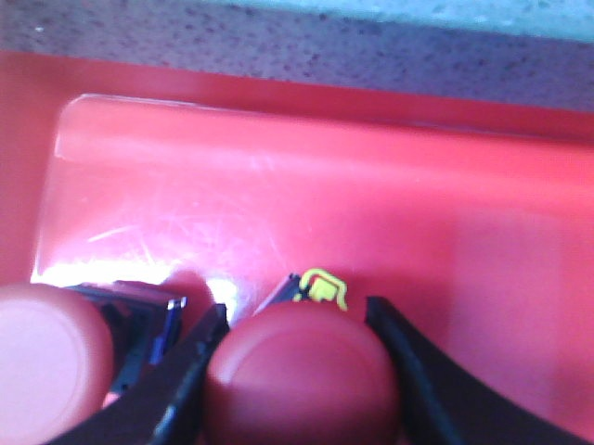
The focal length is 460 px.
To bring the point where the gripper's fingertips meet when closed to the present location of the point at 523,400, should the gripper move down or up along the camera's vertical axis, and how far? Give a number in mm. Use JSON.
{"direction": "down", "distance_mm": 39}

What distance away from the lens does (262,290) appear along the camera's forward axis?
178 mm

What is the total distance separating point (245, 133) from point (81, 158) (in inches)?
2.61

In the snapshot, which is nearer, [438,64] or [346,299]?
[438,64]

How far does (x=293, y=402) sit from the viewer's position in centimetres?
7.7

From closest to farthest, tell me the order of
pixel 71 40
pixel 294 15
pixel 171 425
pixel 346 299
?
pixel 171 425
pixel 294 15
pixel 71 40
pixel 346 299

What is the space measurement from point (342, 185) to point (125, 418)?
0.130 m

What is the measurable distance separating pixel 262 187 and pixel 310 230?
0.085ft

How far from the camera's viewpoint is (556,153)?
18.5 cm

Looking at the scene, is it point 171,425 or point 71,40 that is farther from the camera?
point 71,40

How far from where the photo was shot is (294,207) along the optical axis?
0.182 meters

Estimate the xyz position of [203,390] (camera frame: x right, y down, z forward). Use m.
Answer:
(-0.016, 0.032, 0.082)

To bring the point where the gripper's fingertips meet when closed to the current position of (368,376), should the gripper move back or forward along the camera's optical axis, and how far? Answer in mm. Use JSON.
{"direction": "back", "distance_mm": 36}

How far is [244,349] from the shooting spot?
3.22 inches

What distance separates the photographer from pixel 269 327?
8.3 cm

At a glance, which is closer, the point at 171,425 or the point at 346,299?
the point at 171,425

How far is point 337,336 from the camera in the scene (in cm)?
8.3

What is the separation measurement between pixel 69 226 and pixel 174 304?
0.059 m

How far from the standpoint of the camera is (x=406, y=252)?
7.10 inches

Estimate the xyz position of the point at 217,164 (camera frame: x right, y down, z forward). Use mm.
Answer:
(-31, -19, 184)

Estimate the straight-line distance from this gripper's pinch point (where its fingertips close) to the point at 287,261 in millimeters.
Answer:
65

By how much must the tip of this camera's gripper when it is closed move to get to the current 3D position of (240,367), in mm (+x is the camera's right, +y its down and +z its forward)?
(-12, -5, -36)

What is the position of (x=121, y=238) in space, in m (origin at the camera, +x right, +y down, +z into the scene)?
(-0.068, 0.010, 0.180)

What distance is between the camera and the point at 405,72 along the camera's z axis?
0.399ft

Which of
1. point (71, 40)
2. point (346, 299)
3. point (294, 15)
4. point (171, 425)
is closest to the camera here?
point (171, 425)

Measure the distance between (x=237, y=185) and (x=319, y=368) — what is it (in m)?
0.113

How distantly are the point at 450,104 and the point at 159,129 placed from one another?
112 millimetres
